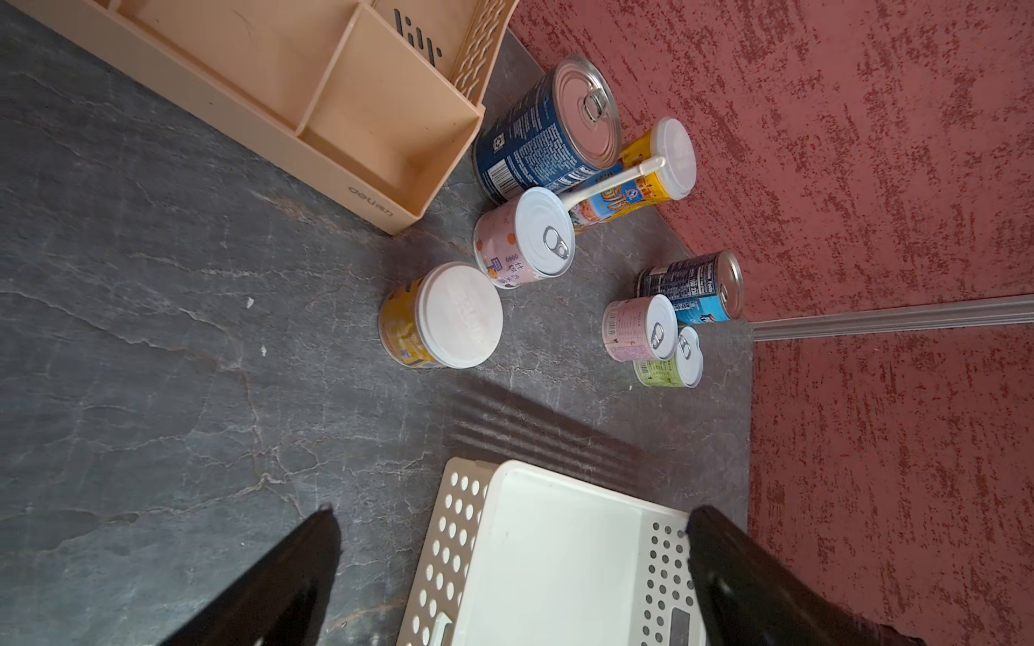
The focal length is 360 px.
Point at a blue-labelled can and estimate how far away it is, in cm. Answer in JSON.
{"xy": [554, 140], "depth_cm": 28.4}
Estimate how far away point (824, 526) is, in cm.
67.6
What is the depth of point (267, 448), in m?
0.22
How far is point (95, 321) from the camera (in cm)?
18.3
